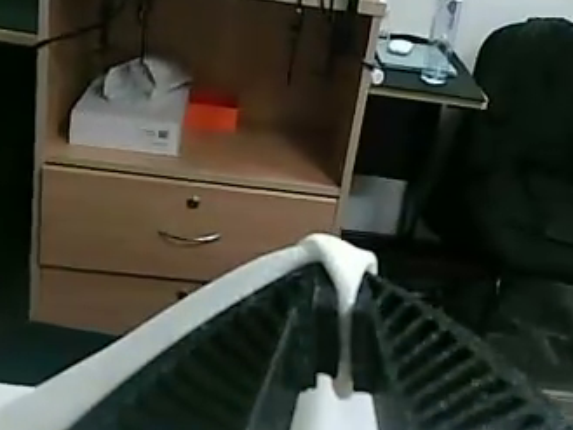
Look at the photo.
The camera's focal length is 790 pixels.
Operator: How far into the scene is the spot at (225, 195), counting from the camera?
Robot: 1.55 m, roughly.
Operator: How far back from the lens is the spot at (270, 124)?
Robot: Maybe 1.82 m.
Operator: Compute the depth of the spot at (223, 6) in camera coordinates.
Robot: About 1.71 m.
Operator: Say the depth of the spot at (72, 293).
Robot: Close to 1.64 m.
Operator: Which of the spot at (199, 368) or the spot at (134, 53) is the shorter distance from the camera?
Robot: The spot at (199, 368) is nearer.
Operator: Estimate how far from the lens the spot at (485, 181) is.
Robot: The depth is 1.88 m.
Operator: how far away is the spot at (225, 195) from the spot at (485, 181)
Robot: Approximately 0.69 m.
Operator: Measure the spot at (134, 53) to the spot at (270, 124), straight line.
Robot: Roughly 0.34 m.
